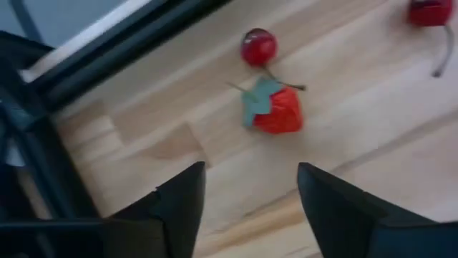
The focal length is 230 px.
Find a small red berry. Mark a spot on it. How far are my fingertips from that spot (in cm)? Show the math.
Where the fingertips would meet: at (252, 172), depth ≈ 11.0 cm
Small red berry: at (260, 46), depth ≈ 14.4 cm
Forward = object depth - fingertip depth = 14.4 - 11.0 = 3.4 cm
Right of the fingertips ≈ 0.8 cm
Down from the fingertips ≈ -7.2 cm
Distance = sqrt(forward^2 + right^2 + down^2) = sqrt(3.4^2 + 0.8^2 + (-7.2)^2) = 8.0 cm
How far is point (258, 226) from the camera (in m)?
0.17
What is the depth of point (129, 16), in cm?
15.6
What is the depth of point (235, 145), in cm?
16.8
